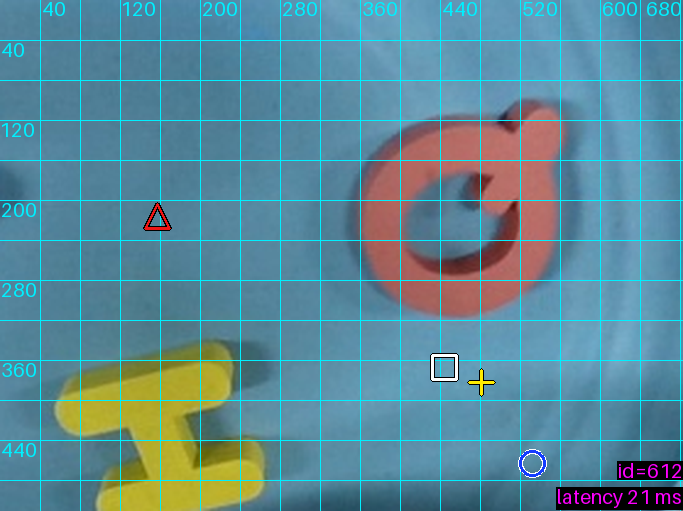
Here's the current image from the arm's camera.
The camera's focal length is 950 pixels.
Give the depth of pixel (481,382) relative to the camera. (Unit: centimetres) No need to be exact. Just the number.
17
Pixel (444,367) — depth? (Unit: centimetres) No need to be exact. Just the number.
17
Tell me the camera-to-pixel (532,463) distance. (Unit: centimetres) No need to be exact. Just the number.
17
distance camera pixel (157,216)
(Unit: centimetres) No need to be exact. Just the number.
16
